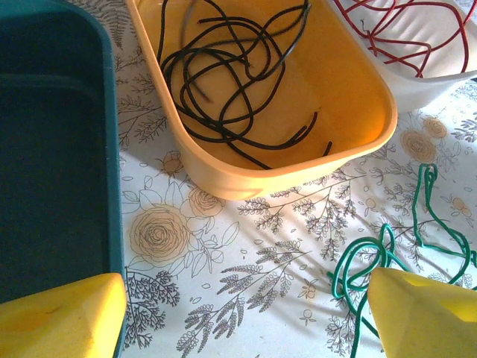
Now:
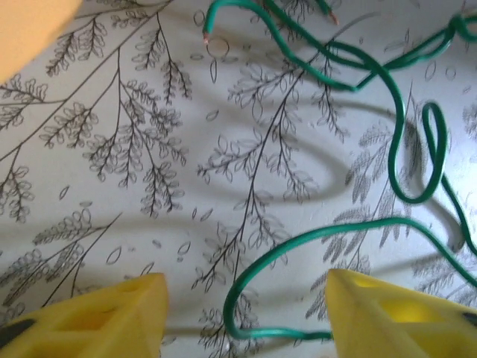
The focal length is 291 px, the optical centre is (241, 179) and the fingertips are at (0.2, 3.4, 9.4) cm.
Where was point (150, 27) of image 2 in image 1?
[345, 184]
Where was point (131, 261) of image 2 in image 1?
[309, 273]
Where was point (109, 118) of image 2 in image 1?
[319, 210]
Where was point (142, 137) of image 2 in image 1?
[330, 224]
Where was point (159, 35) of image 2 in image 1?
[348, 188]
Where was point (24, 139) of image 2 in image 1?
[286, 203]
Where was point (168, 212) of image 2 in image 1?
[331, 261]
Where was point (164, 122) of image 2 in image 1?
[340, 222]
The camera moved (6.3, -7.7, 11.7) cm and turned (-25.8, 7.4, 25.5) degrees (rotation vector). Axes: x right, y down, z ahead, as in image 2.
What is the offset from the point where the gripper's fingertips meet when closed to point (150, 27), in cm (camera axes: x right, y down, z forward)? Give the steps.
Same point in image 1: (345, 184)
Lens distortion: small
Without the rotation = (345, 184) rotated by (25.8, -7.4, -25.5) degrees = (276, 8)
Disparity in x = 276 - 150 = 126 px
Pixels from centre = 276 - 241 = 35 px
Depth = (focal length * move right - pixels from centre * move ahead) / disparity = (291 * 6.3 - 35 * 11.7) / 126 = (1833.3 - 409.5) / 126 = 1423.8 / 126 = 11.3 cm
Right of the camera = (x - centre x) * depth / focal length = (150 - 241) * 11.3 / 291 = -3.5 cm
Down from the camera = (y - centre y) * depth / focal length = (27 - 179) * 11.3 / 291 = -5.9 cm
Offset = (right, down, depth) - fingertips = (-3.5, -5.9, 11.3) - (0.2, 3.4, 9.4) = (-3.7, -9.3, 1.9) cm
Is that point where the fingertips would close? no
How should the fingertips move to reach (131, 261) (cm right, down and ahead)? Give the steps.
Same point in image 1: (309, 273)
Lens distortion: small
Without the rotation = (309, 273) rotated by (25.8, -7.4, -25.5) degrees = (274, 114)
Disparity in y = 114 - 261 = -147 px
Pixels from centre = 114 - 179 = -65 px
Depth = (focal length * move down - pixels from centre * move ahead) / disparity = (291 * (-7.7) - (-65) * 11.7) / (-147) = (-2240.7 - (-760.5)) / (-147) = -1480.2 / (-147) = 10.1 cm
Right of the camera = (x - centre x) * depth / focal length = (131 - 241) * 10.1 / 291 = -3.8 cm
Down from the camera = (y - centre y) * depth / focal length = (261 - 179) * 10.1 / 291 = 2.8 cm
Offset = (right, down, depth) - fingertips = (-3.8, 2.8, 10.1) - (0.2, 3.4, 9.4) = (-4.0, -0.6, 0.7) cm
Is that point where the fingertips would close? maybe
